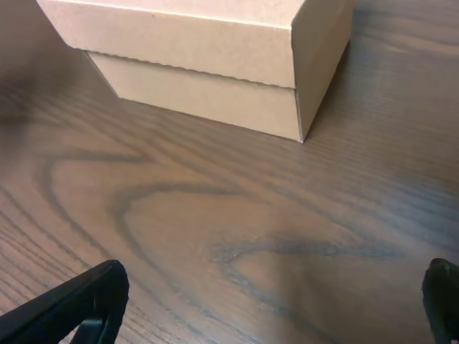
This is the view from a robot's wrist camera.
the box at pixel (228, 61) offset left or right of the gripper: 2.6 centimetres left
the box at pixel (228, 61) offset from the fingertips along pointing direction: 12.2 centimetres
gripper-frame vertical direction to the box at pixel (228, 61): up
